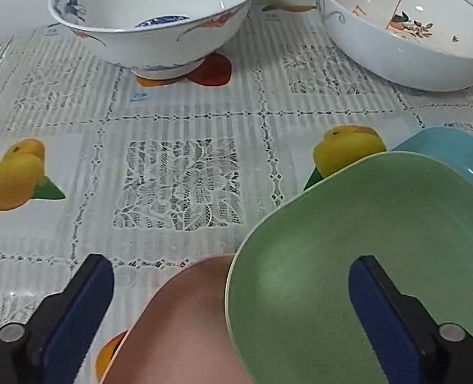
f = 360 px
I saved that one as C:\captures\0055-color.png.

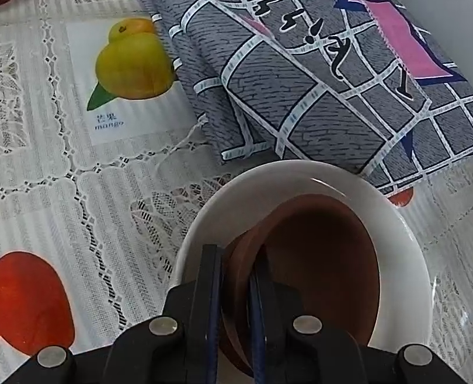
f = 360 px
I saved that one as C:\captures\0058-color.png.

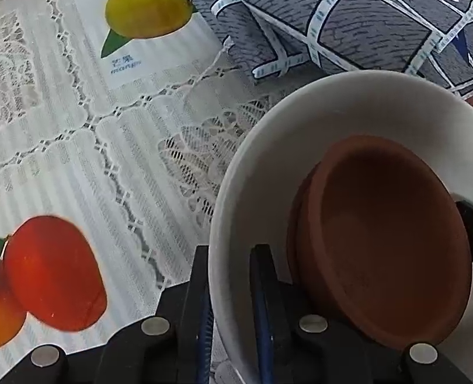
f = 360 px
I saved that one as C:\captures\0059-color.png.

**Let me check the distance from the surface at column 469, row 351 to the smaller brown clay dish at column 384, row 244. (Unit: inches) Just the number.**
2.3

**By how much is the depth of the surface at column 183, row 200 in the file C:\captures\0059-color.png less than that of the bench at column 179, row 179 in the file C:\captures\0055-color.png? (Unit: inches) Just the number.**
3.1

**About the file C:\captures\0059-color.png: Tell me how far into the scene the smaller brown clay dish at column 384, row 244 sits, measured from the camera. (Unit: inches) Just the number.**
4.7

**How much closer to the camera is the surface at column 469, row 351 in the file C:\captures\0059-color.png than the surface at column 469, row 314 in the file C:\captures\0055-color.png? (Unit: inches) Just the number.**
1.6

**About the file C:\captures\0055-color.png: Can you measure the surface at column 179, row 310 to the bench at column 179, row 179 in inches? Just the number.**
3.7

